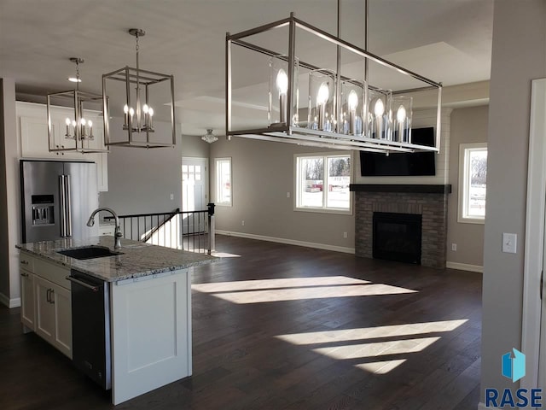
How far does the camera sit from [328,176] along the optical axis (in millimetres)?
9023

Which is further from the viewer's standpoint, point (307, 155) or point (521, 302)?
point (307, 155)

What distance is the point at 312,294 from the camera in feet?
18.2

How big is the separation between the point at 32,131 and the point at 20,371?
115 inches

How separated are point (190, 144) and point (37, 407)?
914 centimetres

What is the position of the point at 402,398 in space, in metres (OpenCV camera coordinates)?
(0.91, 1.37, 2.94)

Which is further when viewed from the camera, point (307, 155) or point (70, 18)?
point (307, 155)

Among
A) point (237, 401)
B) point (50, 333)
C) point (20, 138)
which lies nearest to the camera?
point (237, 401)

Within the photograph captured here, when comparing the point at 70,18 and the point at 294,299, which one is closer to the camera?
the point at 70,18

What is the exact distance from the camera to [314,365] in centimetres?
346

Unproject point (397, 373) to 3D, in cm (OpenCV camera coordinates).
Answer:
(99, 134, 331)

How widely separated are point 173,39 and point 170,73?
1164mm

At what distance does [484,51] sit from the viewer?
3961mm

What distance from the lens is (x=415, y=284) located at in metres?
6.09

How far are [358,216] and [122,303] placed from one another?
6007 mm

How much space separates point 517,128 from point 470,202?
15.8 feet

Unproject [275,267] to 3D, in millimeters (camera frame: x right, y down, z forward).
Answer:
(52, 1082, 7176)

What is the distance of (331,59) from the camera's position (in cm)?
408

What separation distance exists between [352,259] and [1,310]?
5627 mm

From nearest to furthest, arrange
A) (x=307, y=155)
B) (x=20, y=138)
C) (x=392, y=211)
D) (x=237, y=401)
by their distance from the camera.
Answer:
(x=237, y=401), (x=20, y=138), (x=392, y=211), (x=307, y=155)

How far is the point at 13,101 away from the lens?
4.81m

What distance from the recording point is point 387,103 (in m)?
2.31

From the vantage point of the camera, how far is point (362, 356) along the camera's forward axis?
11.9 feet
